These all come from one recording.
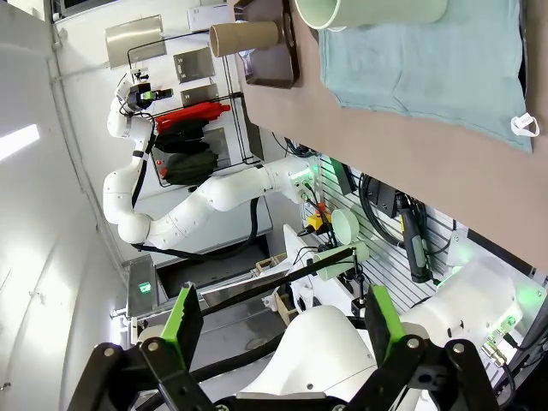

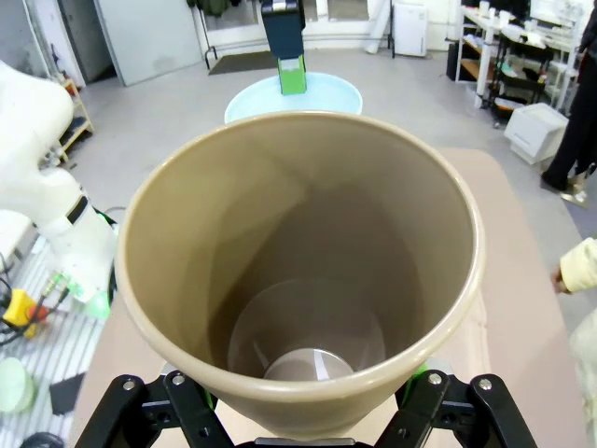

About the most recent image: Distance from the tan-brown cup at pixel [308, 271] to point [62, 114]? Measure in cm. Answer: about 54cm
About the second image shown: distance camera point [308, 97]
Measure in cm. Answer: about 29cm
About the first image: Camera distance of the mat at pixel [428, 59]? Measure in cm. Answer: about 31cm
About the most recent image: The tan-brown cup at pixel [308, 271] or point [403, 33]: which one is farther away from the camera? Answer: point [403, 33]
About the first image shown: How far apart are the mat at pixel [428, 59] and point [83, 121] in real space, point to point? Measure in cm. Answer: about 457cm
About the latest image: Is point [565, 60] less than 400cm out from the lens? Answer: yes
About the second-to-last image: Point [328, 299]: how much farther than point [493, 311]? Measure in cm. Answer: about 78cm
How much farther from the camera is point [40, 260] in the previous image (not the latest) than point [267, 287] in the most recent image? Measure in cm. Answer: 220cm
